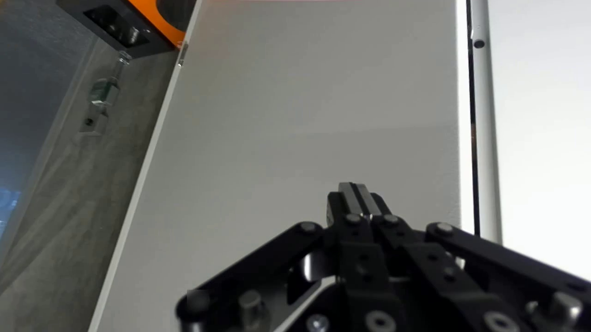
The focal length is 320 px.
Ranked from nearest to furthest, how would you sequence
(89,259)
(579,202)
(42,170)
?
(579,202) → (89,259) → (42,170)

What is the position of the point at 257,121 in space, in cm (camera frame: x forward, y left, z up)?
(52.2, 5.5, 7.4)

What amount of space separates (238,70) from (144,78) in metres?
0.848

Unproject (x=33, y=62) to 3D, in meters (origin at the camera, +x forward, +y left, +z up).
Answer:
(1.301, 1.056, 0.427)

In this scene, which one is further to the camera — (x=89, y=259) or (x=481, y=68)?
(x=89, y=259)

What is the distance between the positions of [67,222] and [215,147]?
92.8cm

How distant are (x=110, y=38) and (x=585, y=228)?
1505 mm

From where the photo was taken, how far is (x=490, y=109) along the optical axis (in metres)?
0.448

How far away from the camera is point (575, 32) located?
43.2 cm

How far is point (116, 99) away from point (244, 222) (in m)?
1.125

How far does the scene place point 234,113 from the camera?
0.566 m

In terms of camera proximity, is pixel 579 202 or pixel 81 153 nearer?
pixel 579 202

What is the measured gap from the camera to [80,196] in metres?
1.174

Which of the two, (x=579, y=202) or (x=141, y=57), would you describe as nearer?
(x=579, y=202)

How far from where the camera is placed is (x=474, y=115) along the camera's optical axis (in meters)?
0.458

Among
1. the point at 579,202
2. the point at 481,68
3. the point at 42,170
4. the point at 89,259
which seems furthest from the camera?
the point at 42,170

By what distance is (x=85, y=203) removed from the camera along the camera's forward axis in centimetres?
114.8

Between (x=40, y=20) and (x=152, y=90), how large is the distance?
1.914 ft

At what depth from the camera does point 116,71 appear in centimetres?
135.9

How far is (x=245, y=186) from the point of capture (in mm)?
480

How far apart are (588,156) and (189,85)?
681mm

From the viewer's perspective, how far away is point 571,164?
381 mm

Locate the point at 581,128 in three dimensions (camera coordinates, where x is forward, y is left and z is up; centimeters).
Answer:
(39.0, -35.7, 4.5)
